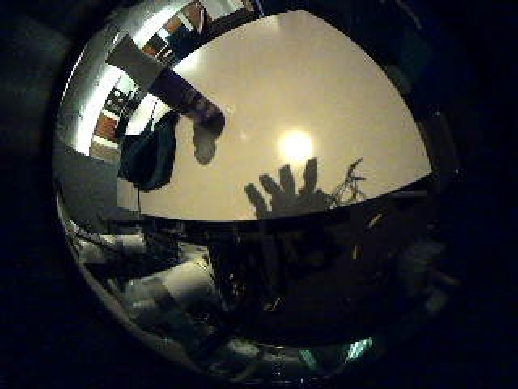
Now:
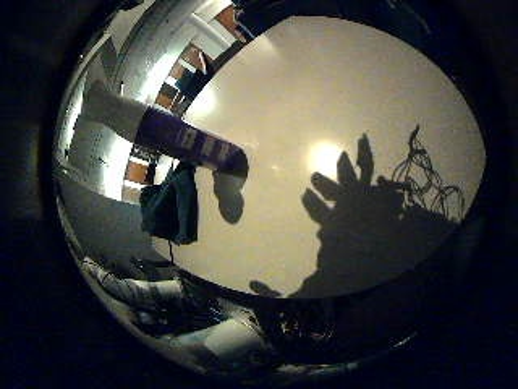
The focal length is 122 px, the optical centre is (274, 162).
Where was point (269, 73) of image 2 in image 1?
[259, 57]
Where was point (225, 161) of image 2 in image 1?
[208, 118]
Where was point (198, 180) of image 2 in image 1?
[178, 131]
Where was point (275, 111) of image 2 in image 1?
[254, 89]
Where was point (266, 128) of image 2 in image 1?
[244, 100]
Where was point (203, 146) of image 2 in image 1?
[198, 102]
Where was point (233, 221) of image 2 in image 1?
[206, 162]
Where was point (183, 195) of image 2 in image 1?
[164, 141]
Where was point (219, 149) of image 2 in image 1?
[207, 107]
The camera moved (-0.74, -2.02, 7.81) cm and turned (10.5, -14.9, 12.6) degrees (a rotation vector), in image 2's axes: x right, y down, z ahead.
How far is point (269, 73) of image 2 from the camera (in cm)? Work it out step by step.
In image 1: (259, 57)
Lens distortion: too large to triangulate
Depth ≈ 23.3 cm
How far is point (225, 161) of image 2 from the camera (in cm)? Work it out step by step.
In image 1: (208, 118)
Lens distortion: too large to triangulate
Depth ≈ 16.4 cm
